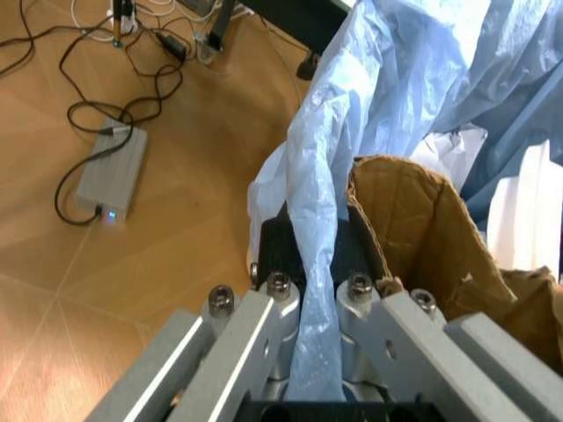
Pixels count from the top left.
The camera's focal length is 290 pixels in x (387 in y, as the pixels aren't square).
(1) How far off is the spot at (259, 154) from whoever took this picture? Use a full sentence.
Solution: The distance from the camera to the spot at (259, 154) is 123.2cm.
(2) How far off is the spot at (99, 56) from whoever took this picture? Use a full sentence.
Solution: The spot at (99, 56) sits 109.8cm from the camera.
(3) Please report the distance between the lens and the spot at (146, 330). Use a full sentence.
Solution: The estimated depth of the spot at (146, 330) from the camera is 78.0cm.
